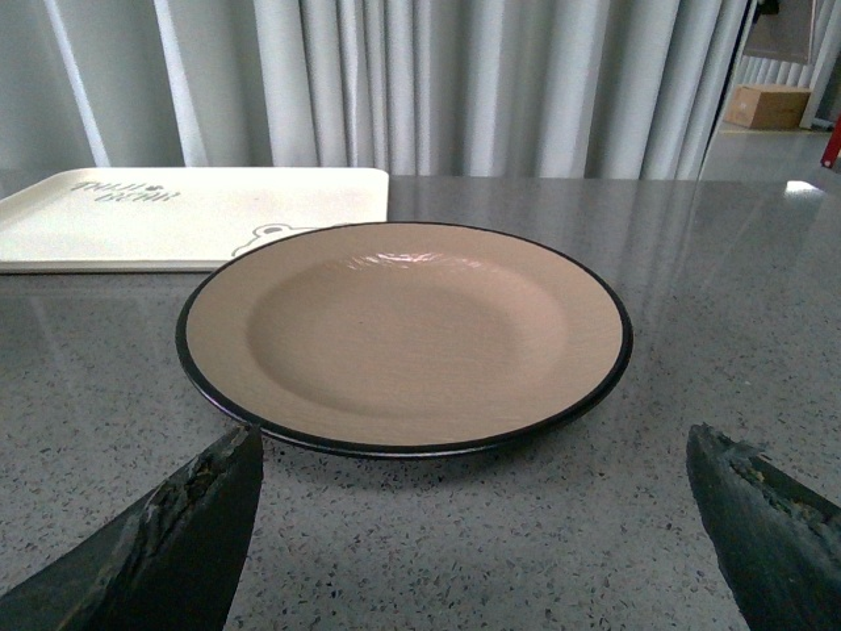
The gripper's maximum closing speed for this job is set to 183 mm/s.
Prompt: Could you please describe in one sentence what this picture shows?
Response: An empty beige plate with a black rim sits on a speckled grey surface between two dark gripper fingers, with a cream tray-like object and pale curtains behind it.

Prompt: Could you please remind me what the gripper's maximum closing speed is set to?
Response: The maximum closing speed is set to 183 mm/s.

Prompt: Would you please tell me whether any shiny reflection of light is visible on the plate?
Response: Yes, there is a bright reflection near the far side of the plate.

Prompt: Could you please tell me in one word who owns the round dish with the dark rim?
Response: Unknown

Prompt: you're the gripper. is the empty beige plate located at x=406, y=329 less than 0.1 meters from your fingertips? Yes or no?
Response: No

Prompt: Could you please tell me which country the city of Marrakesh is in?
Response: It is in Morocco.

